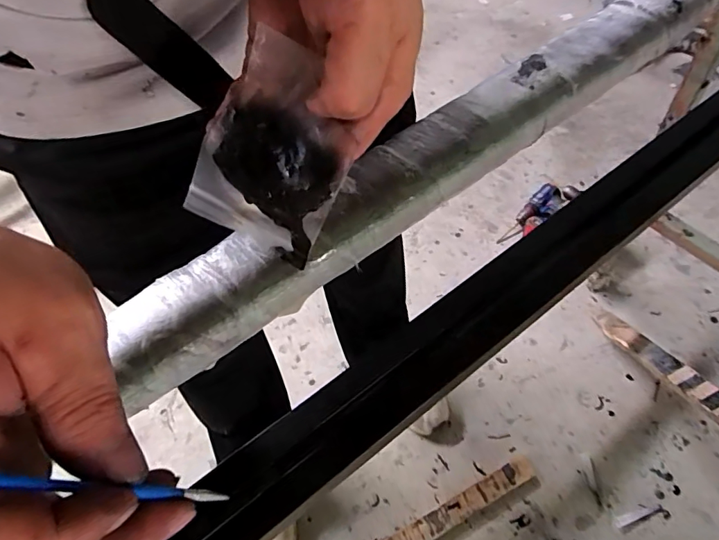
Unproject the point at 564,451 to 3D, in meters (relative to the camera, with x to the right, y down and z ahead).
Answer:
(0.420, 0.370, 0.920)

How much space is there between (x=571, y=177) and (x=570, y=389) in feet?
2.196

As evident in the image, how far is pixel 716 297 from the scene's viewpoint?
104.7 centimetres

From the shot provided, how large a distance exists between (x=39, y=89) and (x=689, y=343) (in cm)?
123.4

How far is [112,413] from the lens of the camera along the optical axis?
171 millimetres

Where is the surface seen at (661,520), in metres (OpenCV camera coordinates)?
(0.565, 0.468, 0.826)

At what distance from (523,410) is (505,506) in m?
0.193

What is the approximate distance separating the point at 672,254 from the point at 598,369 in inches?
15.48

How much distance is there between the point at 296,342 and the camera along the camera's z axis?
1155 mm

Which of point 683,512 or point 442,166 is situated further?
point 683,512

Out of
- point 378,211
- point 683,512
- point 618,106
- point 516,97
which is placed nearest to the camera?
point 378,211

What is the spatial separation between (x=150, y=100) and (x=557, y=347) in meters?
0.952

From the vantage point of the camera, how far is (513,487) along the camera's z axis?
2.868 ft

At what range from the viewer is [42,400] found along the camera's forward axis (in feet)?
0.530

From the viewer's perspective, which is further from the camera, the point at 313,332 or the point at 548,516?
the point at 313,332

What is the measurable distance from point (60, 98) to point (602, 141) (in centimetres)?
145.7

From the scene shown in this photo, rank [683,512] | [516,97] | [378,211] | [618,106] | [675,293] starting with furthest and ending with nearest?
1. [618,106]
2. [675,293]
3. [683,512]
4. [516,97]
5. [378,211]

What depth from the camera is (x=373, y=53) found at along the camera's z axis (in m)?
0.202

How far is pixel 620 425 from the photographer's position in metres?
0.927

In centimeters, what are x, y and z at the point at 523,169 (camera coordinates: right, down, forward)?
(50.5, -31.0, 138.7)

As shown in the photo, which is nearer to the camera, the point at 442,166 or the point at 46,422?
the point at 46,422

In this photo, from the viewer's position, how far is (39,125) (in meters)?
0.388

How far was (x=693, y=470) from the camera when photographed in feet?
2.811
